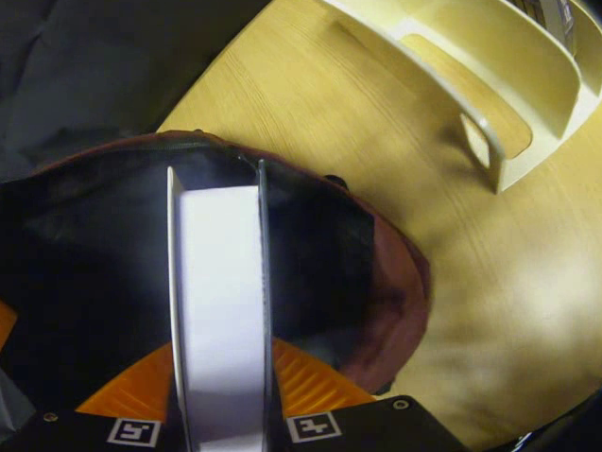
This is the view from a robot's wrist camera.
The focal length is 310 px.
shallower of the surface at (198, 301) and the surface at (4, 130): surface at (198, 301)
shallower of the surface at (8, 108) and the book at (219, 321): book at (219, 321)
shallower of the surface at (201, 414) and the surface at (285, 20): surface at (201, 414)
camera-to-surface at (312, 20) distance (centimeters): 36
